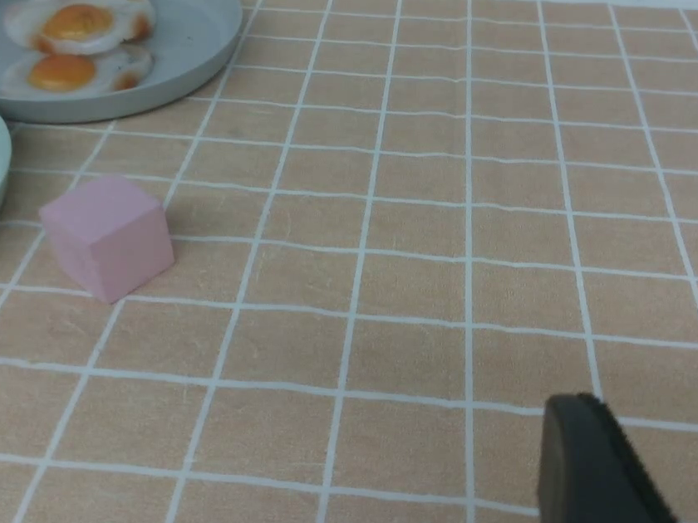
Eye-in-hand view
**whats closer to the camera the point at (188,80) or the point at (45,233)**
The point at (45,233)

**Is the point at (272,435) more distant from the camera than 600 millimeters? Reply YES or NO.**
NO

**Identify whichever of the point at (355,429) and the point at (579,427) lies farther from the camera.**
The point at (355,429)

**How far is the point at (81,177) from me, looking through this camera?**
About 397 millimeters

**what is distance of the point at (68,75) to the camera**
About 451 millimeters

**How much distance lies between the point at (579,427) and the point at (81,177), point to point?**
About 345 millimeters

